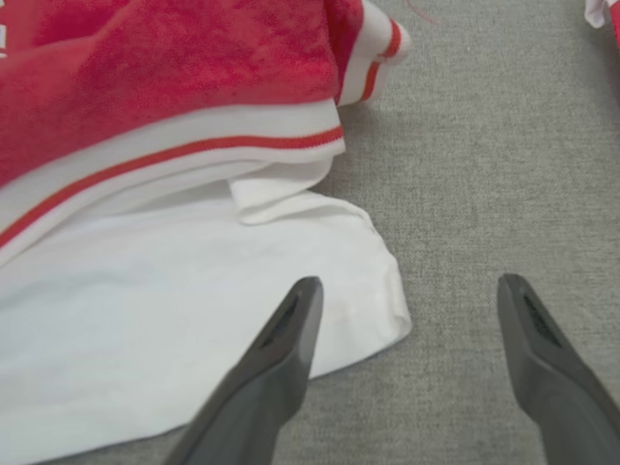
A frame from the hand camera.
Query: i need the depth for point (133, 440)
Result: 113 millimetres
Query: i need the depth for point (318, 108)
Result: 122 millimetres
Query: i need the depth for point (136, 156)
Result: 130 millimetres
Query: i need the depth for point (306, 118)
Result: 122 millimetres
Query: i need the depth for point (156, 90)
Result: 120 millimetres
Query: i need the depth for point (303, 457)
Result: 105 millimetres
